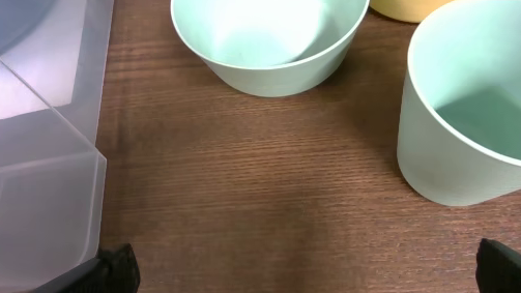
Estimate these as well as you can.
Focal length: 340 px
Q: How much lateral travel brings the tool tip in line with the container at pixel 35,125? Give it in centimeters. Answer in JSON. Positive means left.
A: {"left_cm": 13.0}
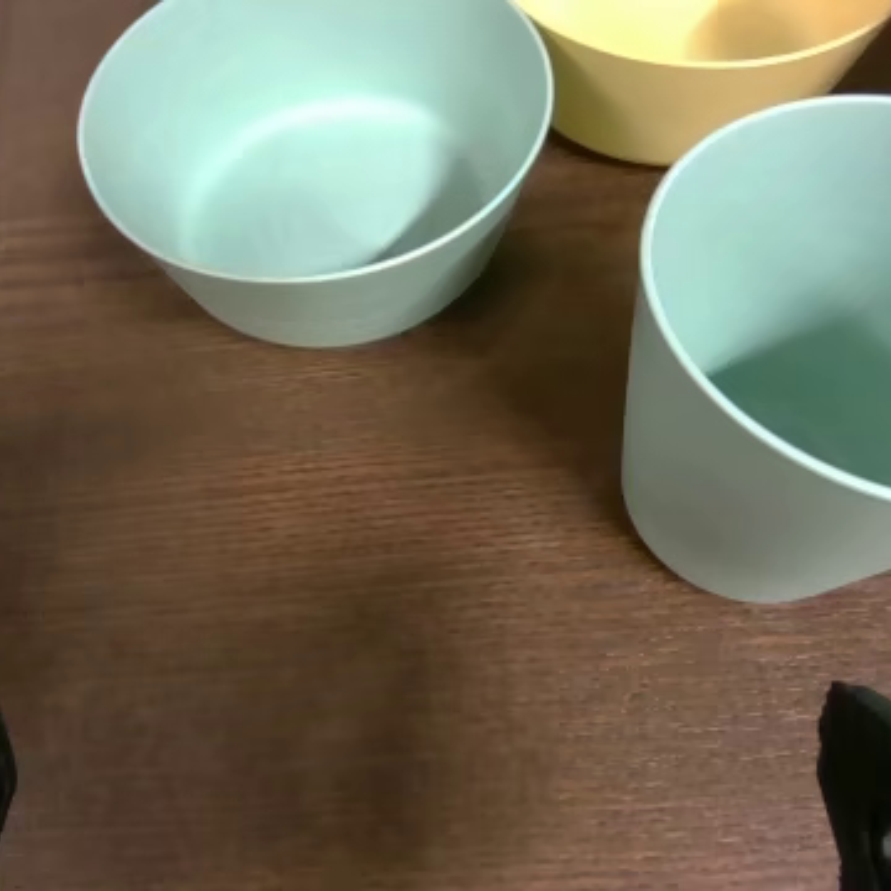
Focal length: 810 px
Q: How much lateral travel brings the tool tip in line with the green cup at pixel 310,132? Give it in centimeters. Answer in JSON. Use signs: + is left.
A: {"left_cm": 2.8}
